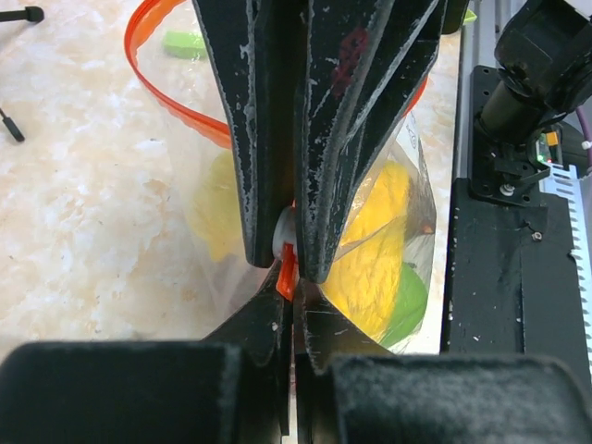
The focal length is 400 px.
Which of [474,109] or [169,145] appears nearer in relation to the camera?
[169,145]

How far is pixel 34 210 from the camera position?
349 millimetres

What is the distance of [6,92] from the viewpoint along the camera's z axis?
1.353 feet

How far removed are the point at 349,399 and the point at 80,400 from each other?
2.1 centimetres

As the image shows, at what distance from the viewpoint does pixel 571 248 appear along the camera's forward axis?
1.236 ft

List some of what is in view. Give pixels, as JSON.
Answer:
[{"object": "single zipper", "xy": [166, 92]}]

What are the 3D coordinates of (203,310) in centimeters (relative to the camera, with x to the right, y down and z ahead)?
(-7.5, 7.1, 32.1)

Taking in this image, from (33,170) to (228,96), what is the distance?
0.367 meters

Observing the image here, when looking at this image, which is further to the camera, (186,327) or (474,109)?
(474,109)

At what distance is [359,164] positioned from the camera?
112 mm

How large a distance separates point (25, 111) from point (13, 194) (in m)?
0.103

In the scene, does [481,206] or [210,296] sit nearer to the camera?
[210,296]

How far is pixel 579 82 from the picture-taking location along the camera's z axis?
1.060 ft

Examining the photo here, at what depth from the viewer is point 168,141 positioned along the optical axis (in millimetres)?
398

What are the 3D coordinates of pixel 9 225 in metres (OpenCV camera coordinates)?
(-0.248, 0.003, 0.340)

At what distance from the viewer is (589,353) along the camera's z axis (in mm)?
328

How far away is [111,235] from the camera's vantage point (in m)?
0.345

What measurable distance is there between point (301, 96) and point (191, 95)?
389 millimetres
